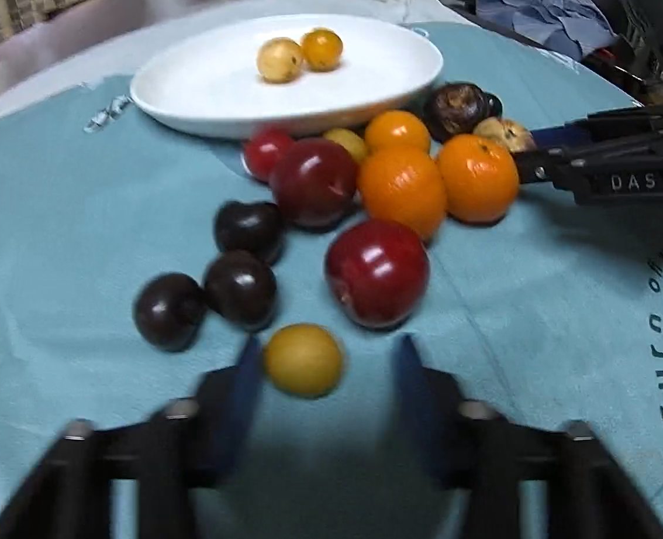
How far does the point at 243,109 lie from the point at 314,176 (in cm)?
13.0

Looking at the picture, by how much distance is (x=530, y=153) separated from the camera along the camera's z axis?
15.7 centimetres

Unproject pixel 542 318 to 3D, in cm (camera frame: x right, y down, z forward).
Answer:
(9.0, 2.2, 13.5)

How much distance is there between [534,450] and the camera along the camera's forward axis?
6.4cm

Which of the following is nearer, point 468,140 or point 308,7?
point 468,140

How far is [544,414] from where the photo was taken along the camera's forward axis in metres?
0.109

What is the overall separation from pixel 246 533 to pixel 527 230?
181mm

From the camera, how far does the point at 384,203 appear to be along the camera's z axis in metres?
0.141

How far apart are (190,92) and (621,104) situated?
0.456 m

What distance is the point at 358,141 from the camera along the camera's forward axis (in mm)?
180

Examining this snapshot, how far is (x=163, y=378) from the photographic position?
124 mm

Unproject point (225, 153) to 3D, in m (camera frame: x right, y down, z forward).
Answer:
(-0.064, -0.069, 0.202)

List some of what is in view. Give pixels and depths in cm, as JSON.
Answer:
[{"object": "teal cloth", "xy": [36, 229], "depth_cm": 17.1}, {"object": "small yellow fruit", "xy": [303, 359], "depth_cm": 11.1}]

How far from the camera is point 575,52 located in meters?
0.680

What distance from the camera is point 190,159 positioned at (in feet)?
0.656

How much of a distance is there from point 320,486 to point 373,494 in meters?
0.017

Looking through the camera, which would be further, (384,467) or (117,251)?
(117,251)

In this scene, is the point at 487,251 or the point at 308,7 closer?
the point at 487,251
